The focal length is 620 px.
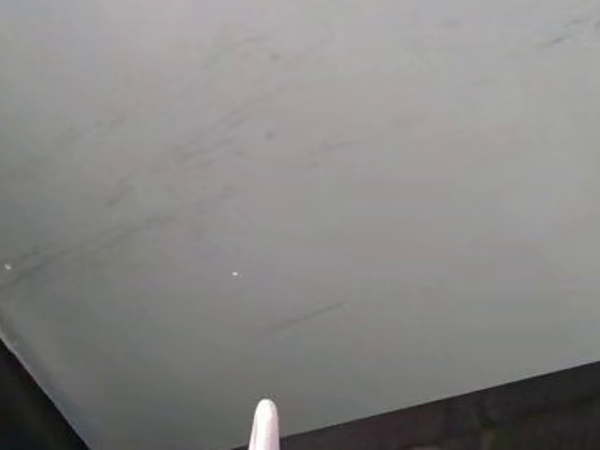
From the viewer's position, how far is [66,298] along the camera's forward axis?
87.2cm

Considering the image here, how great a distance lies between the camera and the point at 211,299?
32.14 inches

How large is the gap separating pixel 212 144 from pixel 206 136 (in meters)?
0.01

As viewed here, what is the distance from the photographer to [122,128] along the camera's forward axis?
0.74m

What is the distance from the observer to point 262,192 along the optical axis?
737 millimetres

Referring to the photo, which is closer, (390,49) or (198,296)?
(390,49)

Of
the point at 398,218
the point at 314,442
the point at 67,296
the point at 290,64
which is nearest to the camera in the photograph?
the point at 314,442

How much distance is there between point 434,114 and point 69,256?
1.708 feet

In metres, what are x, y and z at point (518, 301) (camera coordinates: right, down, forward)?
(0.253, 0.090, 0.731)

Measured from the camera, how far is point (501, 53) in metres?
0.62

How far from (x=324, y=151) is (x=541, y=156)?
0.23 m

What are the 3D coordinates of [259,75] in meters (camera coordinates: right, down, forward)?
(-0.045, -0.165, 0.681)

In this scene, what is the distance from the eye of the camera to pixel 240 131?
2.333 ft

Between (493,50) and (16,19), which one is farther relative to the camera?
(16,19)

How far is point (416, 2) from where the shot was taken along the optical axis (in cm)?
62.1

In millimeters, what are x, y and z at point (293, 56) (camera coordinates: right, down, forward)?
(-8, -180, 666)

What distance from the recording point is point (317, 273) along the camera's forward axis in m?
0.77

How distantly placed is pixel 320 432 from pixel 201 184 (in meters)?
0.38

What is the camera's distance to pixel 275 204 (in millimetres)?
741

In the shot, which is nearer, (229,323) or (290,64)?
(290,64)

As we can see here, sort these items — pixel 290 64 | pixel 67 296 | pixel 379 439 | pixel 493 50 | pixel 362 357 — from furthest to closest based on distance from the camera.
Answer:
pixel 67 296 → pixel 362 357 → pixel 290 64 → pixel 493 50 → pixel 379 439

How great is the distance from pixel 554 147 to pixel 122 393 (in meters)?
0.69

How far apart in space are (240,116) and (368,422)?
39.3 cm
